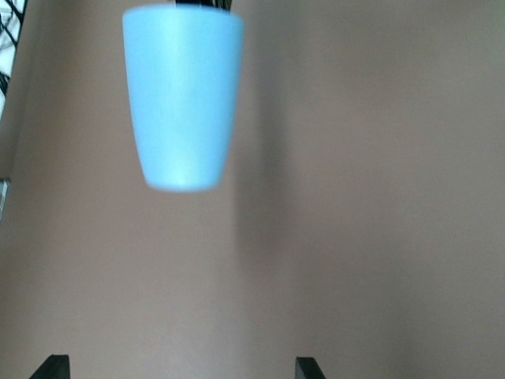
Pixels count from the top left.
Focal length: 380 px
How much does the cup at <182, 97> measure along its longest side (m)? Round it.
0.13
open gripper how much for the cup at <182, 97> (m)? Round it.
0.08
